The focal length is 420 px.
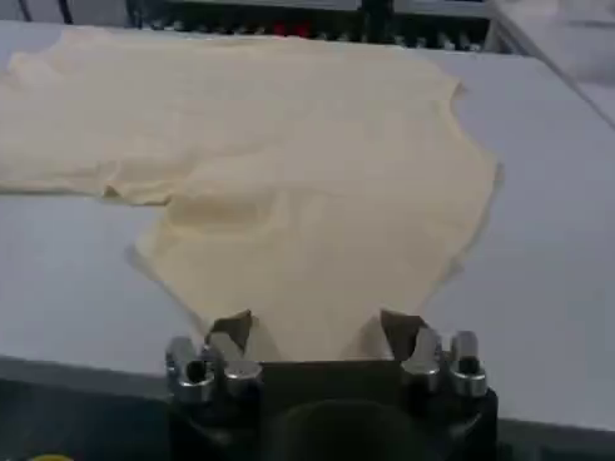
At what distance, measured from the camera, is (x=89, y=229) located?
11.02 inches

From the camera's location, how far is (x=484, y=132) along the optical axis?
0.394m

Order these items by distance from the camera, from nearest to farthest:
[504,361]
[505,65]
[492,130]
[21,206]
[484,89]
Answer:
[504,361]
[21,206]
[492,130]
[484,89]
[505,65]

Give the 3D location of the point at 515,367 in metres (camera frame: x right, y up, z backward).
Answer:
(0.108, -0.071, -0.211)

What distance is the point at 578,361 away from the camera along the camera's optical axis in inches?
8.42

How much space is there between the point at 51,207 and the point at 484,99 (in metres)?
0.425

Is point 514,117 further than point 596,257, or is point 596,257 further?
point 514,117

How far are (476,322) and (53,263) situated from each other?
0.256 metres

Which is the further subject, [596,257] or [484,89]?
[484,89]

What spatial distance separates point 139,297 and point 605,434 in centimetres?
25.0

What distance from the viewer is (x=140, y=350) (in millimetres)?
215

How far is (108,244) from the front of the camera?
0.888ft

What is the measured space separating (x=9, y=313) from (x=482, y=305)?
0.266 meters

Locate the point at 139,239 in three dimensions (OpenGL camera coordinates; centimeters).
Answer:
(-11.2, -0.6, -27.7)

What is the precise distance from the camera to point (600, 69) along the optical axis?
53.5cm

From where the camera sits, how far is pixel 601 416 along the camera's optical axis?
0.628 ft

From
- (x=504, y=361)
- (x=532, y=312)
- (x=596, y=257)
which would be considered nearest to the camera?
(x=504, y=361)

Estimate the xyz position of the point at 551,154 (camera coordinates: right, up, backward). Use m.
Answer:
(0.218, 0.067, -0.368)

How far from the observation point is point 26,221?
284 millimetres

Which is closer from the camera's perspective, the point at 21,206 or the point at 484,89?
the point at 21,206

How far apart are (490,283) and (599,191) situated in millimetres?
155

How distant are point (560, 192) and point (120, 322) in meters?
0.327

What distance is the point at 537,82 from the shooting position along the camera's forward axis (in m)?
0.497
